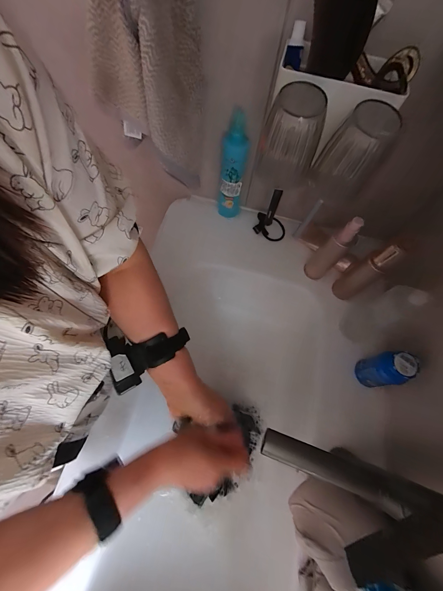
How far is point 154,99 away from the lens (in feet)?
1.024

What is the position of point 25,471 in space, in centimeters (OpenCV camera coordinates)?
(-15.6, 14.0, 20.1)

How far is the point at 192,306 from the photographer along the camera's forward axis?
531 millimetres

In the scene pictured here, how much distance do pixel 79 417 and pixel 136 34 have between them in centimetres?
44.7

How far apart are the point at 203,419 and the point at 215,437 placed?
1.10 inches

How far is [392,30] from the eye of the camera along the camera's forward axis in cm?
28.5

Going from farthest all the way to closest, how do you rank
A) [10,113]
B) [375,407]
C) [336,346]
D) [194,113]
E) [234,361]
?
[234,361]
[336,346]
[375,407]
[194,113]
[10,113]

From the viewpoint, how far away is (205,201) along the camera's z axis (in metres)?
0.576

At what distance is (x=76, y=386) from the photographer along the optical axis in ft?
0.807

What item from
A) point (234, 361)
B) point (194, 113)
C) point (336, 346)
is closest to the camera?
point (194, 113)

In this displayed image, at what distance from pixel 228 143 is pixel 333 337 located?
15.41 inches

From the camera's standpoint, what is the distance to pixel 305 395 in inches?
19.07

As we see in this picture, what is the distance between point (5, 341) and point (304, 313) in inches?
17.87

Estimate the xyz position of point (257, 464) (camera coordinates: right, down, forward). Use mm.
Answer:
(70, 334, 500)

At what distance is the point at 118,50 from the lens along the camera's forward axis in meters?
0.299

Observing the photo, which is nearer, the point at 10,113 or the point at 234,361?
the point at 10,113

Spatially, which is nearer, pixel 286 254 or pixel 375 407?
pixel 375 407

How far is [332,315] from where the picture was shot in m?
0.488

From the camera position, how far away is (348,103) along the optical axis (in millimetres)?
297

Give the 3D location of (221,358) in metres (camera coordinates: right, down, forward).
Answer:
(0.000, 0.133, 0.531)

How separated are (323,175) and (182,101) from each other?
8.47 inches

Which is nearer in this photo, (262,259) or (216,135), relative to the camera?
(216,135)

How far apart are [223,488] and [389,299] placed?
44.4 centimetres
